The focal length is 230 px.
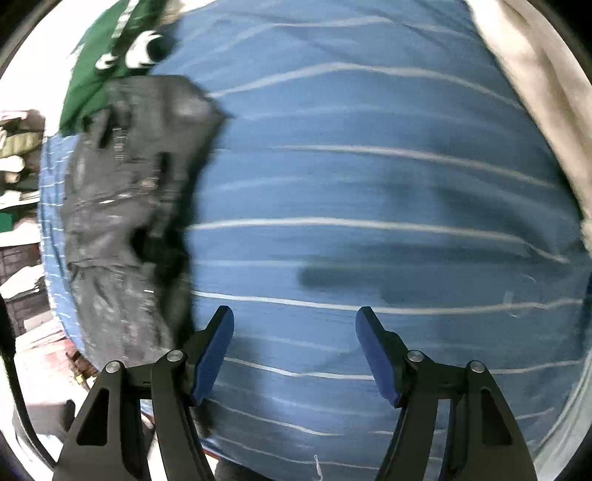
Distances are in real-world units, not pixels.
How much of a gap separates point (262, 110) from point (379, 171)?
0.332ft

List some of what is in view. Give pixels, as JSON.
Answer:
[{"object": "beige cloth", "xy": [536, 92]}]

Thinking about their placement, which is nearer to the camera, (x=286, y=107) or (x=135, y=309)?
(x=286, y=107)

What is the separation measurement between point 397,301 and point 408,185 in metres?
0.076

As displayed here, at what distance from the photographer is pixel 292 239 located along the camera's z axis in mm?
158

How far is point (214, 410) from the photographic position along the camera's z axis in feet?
0.733

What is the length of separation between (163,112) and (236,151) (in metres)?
0.119

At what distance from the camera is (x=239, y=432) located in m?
0.217

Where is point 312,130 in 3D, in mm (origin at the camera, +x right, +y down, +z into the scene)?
(11, -83, 142)

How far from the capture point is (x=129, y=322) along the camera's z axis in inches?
9.31

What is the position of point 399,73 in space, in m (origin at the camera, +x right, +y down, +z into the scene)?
(0.074, -0.126, 0.113)

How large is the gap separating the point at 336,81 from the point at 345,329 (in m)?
0.180

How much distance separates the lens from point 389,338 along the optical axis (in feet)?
0.266

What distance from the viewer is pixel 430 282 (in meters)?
0.129

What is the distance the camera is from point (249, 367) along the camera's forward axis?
19.0 cm

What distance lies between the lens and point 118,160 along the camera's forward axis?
20.7 centimetres

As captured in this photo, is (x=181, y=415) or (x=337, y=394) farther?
(x=337, y=394)

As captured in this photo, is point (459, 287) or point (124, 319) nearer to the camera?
point (459, 287)
